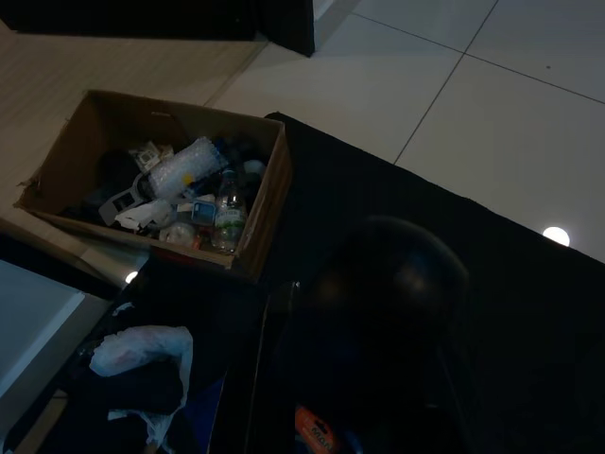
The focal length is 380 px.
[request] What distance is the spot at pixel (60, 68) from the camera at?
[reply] Somewhere near 97.0 cm.
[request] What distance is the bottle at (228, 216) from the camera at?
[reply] Somewhere near 63.2 cm.
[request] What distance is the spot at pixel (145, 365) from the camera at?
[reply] Somewhere near 61.1 cm.
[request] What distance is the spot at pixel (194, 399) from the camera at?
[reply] Somewhere near 61.3 cm.
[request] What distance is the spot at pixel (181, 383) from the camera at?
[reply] Somewhere near 61.0 cm.
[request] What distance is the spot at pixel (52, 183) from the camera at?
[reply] Somewhere near 67.0 cm.
